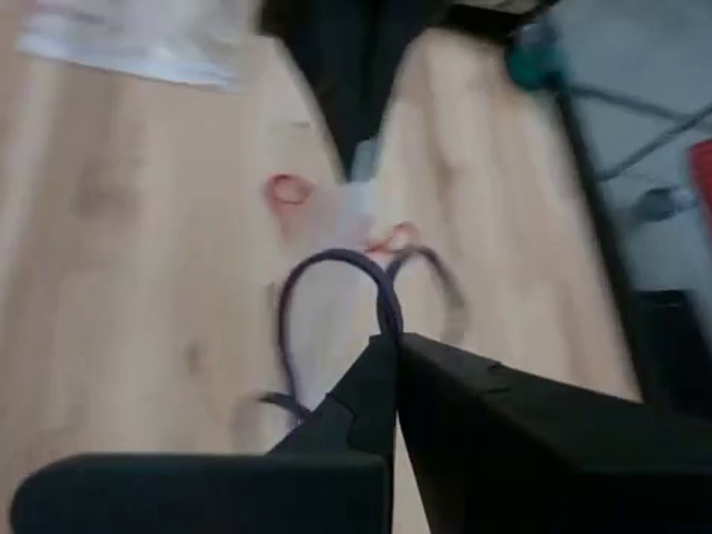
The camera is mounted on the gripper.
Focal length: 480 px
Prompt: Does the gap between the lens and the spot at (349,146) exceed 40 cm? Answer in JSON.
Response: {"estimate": false}

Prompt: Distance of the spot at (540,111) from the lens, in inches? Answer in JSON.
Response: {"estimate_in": 22.7}

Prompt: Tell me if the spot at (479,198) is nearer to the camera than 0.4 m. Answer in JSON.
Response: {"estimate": false}

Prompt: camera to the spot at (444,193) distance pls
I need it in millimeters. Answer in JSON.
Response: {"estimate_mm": 468}

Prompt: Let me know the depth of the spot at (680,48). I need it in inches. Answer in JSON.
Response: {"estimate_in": 97.8}

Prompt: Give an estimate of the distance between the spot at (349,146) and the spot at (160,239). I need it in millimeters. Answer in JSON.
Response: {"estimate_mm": 218}

